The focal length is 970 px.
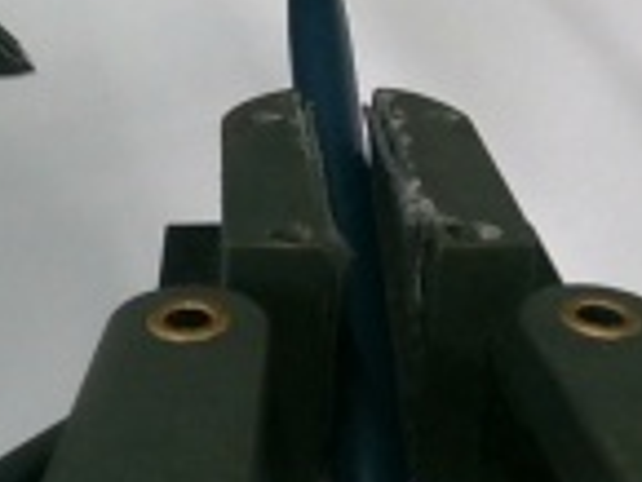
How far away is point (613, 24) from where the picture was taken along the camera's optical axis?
25.9 centimetres

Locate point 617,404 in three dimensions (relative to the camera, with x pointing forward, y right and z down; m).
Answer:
(0.065, 0.020, 0.011)

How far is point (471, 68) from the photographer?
26.9cm

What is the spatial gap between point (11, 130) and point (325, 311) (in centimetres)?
28.0

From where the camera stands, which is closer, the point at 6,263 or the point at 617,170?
the point at 617,170

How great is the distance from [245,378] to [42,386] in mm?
202

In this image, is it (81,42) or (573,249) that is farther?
(81,42)

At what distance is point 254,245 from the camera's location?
0.081 metres

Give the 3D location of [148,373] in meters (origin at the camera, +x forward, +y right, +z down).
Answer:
(0.068, -0.012, 0.009)

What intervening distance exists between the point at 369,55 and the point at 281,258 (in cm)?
21.6

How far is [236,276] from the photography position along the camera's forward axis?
8.2cm

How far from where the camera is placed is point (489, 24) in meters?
0.277

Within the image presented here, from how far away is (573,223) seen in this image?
224mm

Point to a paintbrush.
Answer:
[325,59]

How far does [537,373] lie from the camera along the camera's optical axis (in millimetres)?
71

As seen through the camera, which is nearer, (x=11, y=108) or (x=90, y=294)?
(x=90, y=294)

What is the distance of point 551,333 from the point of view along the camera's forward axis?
0.241 ft
